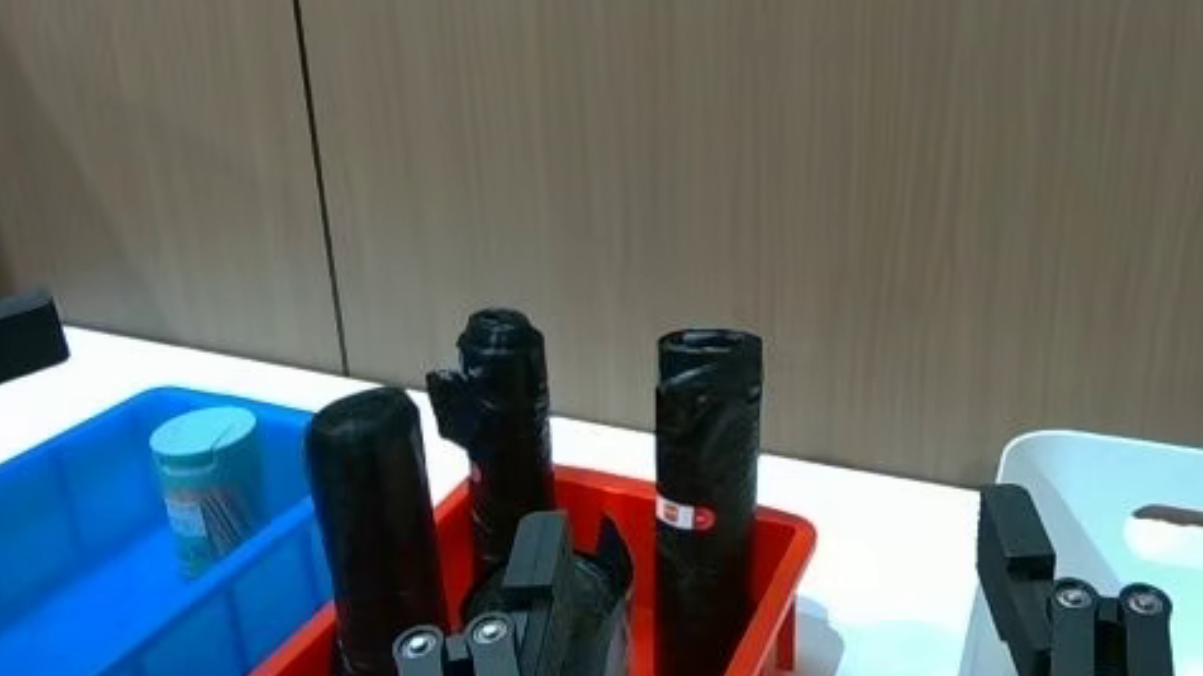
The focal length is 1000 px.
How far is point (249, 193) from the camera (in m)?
0.719
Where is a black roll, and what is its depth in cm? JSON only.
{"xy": [710, 386], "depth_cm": 41.0}
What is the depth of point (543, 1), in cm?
60.6
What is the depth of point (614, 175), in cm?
62.6
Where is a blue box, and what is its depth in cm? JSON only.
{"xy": [44, 601], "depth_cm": 49.7}
